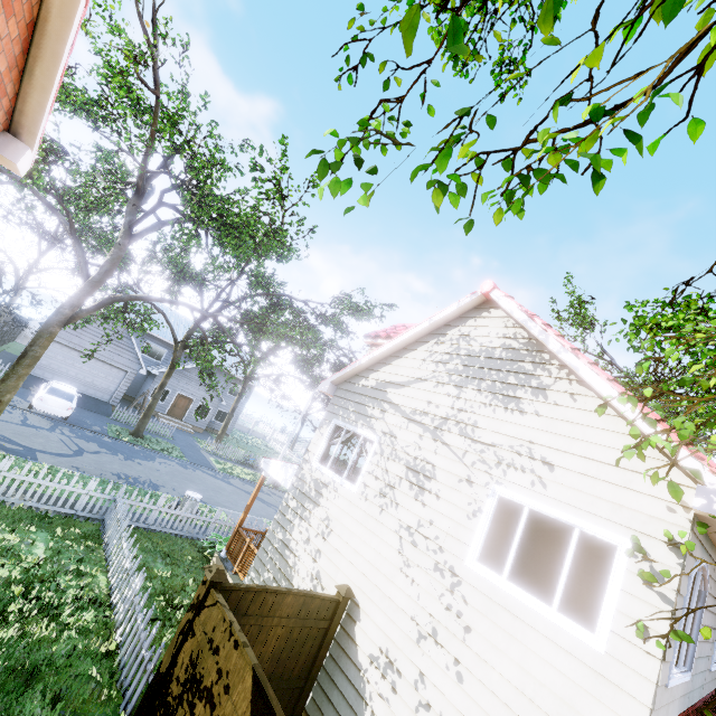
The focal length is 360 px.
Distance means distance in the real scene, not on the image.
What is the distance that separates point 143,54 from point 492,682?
1448cm

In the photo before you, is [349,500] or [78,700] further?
[349,500]

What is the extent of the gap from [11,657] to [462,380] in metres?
8.70

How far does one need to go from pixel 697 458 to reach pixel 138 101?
1767cm

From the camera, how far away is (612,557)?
23.1 feet

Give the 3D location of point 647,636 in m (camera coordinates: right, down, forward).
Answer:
(3.39, 3.26, 4.20)

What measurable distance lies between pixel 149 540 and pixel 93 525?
5.14 ft

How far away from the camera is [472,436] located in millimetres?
6938

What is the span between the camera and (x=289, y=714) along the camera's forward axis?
639 cm

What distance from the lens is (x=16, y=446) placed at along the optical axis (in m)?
13.2

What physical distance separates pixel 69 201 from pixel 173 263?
8.97 meters

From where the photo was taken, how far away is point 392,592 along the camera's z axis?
6.57 meters

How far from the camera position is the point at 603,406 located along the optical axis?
425cm

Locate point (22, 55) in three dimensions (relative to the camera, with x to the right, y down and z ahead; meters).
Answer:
(-3.87, -3.50, 4.14)

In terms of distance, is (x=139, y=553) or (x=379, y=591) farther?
(x=139, y=553)

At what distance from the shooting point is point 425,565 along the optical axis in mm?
6375

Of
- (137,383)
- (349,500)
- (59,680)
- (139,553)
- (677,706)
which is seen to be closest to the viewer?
(677,706)

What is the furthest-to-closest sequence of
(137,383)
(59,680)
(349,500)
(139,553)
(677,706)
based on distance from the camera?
(137,383) > (139,553) > (349,500) > (59,680) > (677,706)

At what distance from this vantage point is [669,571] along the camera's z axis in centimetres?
412

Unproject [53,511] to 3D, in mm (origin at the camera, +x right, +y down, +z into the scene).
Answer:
(-8289, 4183, 9734)

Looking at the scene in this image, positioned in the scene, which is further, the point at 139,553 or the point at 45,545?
the point at 139,553

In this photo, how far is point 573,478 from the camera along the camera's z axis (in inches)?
215

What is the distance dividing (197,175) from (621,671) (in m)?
14.6
